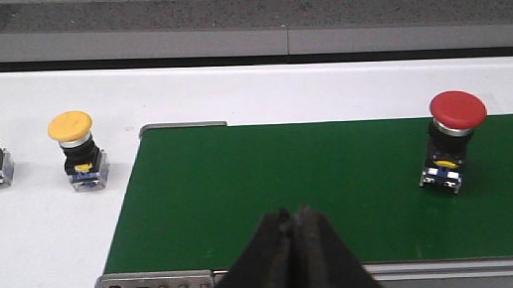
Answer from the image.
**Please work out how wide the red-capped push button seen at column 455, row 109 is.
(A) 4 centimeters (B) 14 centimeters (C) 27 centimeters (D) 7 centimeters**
(A) 4 centimeters

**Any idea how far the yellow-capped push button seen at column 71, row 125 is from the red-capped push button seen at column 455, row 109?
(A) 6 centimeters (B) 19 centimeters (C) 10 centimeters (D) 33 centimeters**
(D) 33 centimeters

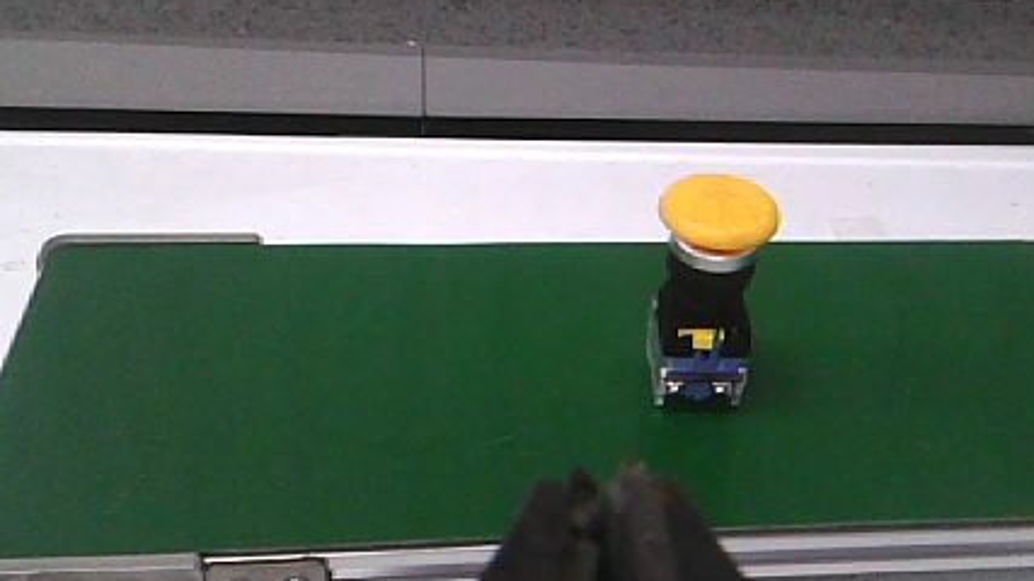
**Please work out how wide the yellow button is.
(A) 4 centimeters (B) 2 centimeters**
(A) 4 centimeters

